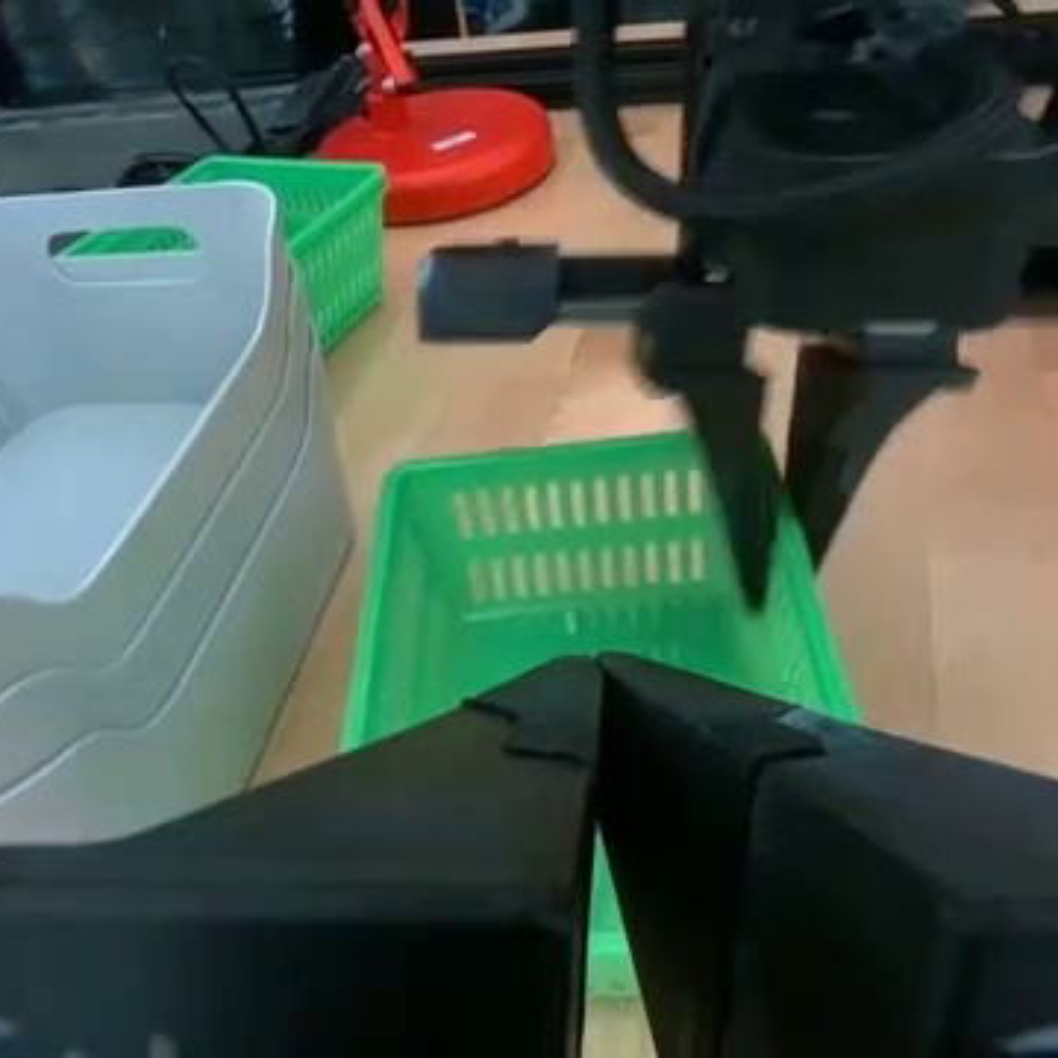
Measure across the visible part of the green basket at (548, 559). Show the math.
Real span ~ 11.8 cm
Edges: (365, 601), (811, 573)
Span in pixels = sqrt((811 - 365)**2 + (601 - 573)**2) = 447 px
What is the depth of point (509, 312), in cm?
22.7
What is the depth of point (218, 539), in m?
0.260
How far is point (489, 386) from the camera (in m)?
0.434
